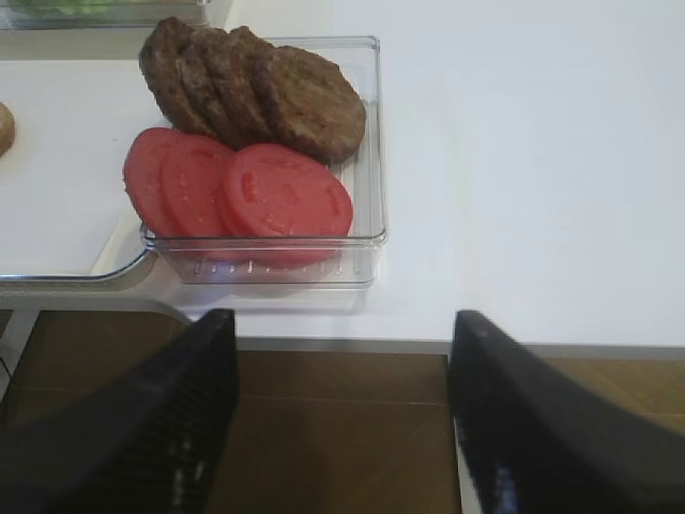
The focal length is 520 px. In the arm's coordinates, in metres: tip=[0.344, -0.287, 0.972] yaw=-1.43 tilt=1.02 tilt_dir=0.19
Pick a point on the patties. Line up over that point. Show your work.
Patties: pixel (259, 88)
Where the gripper would land: (368, 490)
Offset right in the image ≈ -0.062 m
Offset up in the image ≈ 0.225 m
Image right, in the arm's axes = (cos(yaw), sin(yaw)) = (cos(-1.43), sin(-1.43)) = (0.140, -0.990)
Image up, in the arm's axes = (-sin(yaw), cos(yaw)) = (0.990, 0.140)
Move = offset right × image right + offset up × image up = -0.062 × (0.140, -0.990) + 0.225 × (0.990, 0.140) = (0.214, 0.093) m
Target = tip + move = (0.344, -0.287) + (0.214, 0.093) = (0.558, -0.194) m
Distance to move = √(0.214² + 0.093²) = 0.233 m
Lined up already (within 0.02 m)? 0.233 ≥ 0.02, so no
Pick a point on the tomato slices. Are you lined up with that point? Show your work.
Tomato slices: pixel (238, 190)
Where the gripper would land: (368, 490)
Offset right in the image ≈ -0.070 m
Offset up in the image ≈ 0.150 m
Image right, in the arm's axes = (cos(yaw), sin(yaw)) = (cos(-1.43), sin(-1.43)) = (0.140, -0.990)
Image up, in the arm's axes = (-sin(yaw), cos(yaw)) = (0.990, 0.140)
Move = offset right × image right + offset up × image up = -0.070 × (0.140, -0.990) + 0.150 × (0.990, 0.140) = (0.139, 0.090) m
Target = tip + move = (0.344, -0.287) + (0.139, 0.090) = (0.483, -0.197) m
Distance to move = √(0.139² + 0.090²) = 0.166 m
Lined up (within 0.02 m)? 0.166 ≥ 0.02, so no
